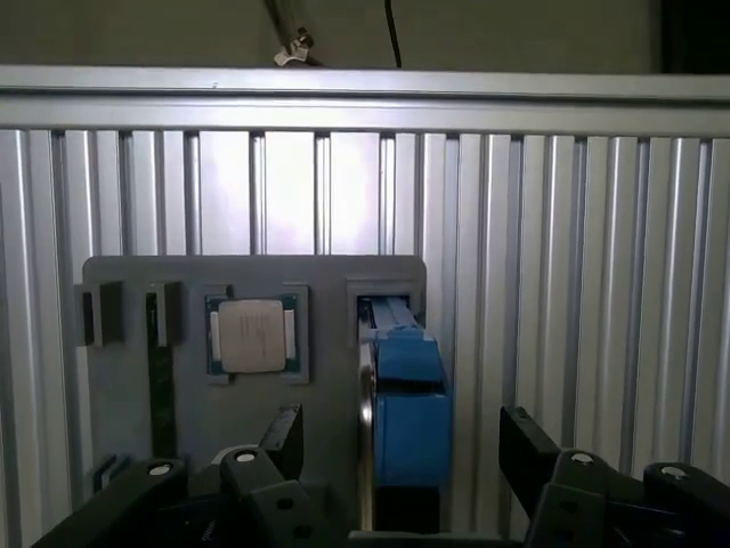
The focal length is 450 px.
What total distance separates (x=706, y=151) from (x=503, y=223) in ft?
0.453

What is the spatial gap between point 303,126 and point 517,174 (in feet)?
0.437

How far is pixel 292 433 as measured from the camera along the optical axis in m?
0.128

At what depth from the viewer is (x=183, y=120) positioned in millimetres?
265

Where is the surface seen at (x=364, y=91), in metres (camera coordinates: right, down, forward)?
(-0.001, -0.111, 0.266)

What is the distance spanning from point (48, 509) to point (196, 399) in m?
0.126

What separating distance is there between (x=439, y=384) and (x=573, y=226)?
196 mm

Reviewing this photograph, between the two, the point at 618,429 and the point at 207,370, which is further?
the point at 618,429

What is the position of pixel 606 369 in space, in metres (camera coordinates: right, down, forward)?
(0.155, 0.058, 0.288)

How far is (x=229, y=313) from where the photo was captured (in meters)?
0.256

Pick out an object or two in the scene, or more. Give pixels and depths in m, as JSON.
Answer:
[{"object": "plate", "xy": [332, 291], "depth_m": 0.268}, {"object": "small square silver chip", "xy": [253, 333], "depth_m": 0.257}, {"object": "disk", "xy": [405, 388], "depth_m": 0.127}]

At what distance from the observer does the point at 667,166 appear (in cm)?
27.8

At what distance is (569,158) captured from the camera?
27.6 centimetres

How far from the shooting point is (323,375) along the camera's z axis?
27.2 centimetres

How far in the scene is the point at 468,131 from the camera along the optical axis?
27.3 centimetres

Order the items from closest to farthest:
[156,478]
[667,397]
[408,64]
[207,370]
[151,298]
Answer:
[156,478]
[151,298]
[207,370]
[667,397]
[408,64]

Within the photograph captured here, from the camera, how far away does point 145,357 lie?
270 millimetres

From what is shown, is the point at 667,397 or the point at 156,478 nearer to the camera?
the point at 156,478
